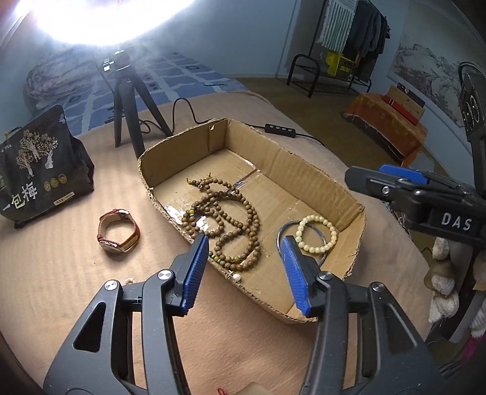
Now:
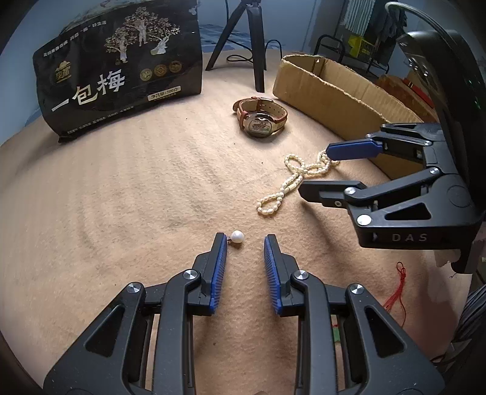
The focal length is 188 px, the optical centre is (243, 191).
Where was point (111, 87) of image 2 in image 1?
[30, 195]
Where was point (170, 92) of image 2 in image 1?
[67, 197]
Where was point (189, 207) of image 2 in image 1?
[70, 308]
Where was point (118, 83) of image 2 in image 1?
[34, 192]
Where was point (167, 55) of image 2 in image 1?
[54, 168]
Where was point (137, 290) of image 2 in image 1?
on the gripper
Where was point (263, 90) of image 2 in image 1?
hidden
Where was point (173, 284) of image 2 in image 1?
on the gripper
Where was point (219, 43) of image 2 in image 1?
[115, 122]
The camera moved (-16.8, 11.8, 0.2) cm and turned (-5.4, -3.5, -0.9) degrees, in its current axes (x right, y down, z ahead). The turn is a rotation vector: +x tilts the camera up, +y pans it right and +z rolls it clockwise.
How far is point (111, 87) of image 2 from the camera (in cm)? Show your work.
In image 1: (30, 195)
Lens distortion: too large to triangulate
Depth ≈ 16.3 cm
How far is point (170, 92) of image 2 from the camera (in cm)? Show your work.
In image 1: (67, 197)
Lens distortion: too large to triangulate
Depth ≈ 21.2 cm
